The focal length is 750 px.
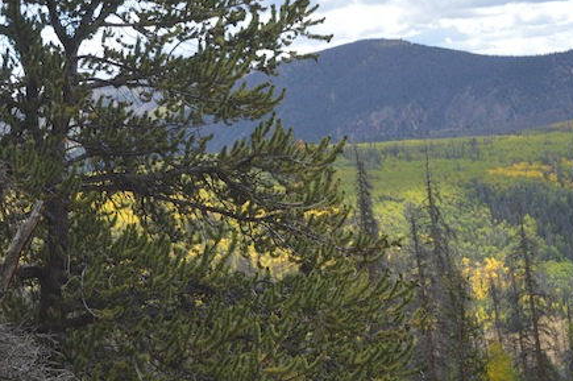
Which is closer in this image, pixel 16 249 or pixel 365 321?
pixel 16 249

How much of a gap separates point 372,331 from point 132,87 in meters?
5.25

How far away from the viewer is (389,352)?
10969 mm

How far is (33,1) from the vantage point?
10251 mm

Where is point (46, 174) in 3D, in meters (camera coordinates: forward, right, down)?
(9.17, -3.01, -0.20)

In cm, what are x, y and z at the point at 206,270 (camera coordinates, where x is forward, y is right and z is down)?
(1044, -113, 112)

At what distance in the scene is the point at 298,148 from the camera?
36.6ft

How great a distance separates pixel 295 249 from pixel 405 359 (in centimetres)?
224

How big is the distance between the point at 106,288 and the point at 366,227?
20083 mm

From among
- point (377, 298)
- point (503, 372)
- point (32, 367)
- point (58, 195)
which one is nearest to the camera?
point (32, 367)

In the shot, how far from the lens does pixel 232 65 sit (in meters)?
10.3

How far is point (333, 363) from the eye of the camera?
1075 centimetres

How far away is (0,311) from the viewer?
10438 mm

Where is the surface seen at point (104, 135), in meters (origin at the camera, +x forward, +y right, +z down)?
(10.40, -2.58, -0.78)

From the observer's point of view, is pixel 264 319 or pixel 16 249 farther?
pixel 264 319

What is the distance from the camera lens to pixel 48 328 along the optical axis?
10.4 m

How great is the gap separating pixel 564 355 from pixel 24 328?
220 ft

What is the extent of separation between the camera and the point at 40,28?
1018cm

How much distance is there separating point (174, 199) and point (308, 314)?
8.79 ft

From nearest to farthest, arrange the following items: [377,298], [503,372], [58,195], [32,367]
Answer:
[32,367], [58,195], [377,298], [503,372]

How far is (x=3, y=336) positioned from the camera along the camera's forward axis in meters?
7.47

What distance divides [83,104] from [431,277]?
23.1 m

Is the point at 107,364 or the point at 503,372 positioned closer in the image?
the point at 107,364
